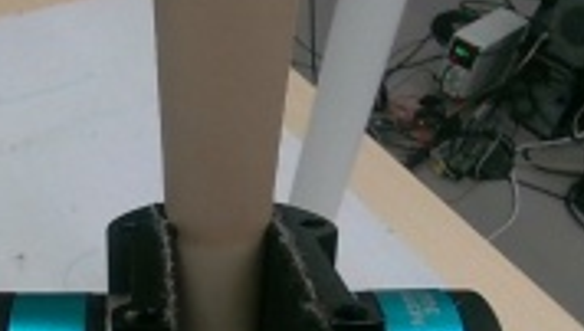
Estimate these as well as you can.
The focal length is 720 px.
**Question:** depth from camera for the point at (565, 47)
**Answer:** The range from the camera to the point at (565, 47) is 1.7 m.

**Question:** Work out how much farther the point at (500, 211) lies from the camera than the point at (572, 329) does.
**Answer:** Relative to the camera, the point at (500, 211) is deeper than the point at (572, 329) by 1.1 m.

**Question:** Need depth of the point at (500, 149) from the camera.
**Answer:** The camera is separated from the point at (500, 149) by 1.7 m.

